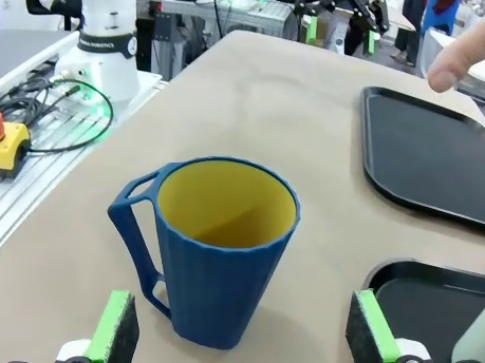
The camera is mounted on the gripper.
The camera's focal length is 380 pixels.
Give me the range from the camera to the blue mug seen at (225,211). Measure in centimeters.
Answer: 25.2
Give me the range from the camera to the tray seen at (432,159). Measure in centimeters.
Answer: 51.0
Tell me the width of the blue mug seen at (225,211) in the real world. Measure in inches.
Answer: 3.9
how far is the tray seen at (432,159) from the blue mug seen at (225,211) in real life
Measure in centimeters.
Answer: 38.5
